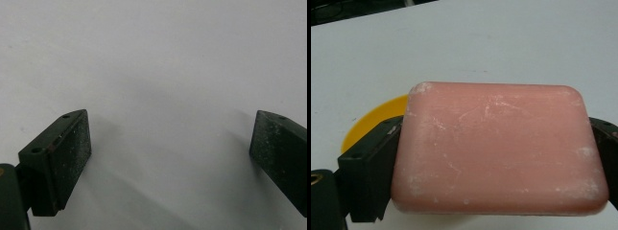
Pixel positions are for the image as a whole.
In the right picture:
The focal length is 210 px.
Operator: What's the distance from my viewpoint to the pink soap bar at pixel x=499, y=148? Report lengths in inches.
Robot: 2.9 in
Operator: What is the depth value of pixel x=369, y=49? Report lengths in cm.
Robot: 28.5 cm
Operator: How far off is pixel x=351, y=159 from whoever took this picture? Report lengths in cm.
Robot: 6.3 cm
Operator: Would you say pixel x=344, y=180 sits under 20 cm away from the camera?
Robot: Yes
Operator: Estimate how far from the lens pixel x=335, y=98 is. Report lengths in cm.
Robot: 24.2 cm
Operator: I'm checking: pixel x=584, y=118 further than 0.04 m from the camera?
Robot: Yes
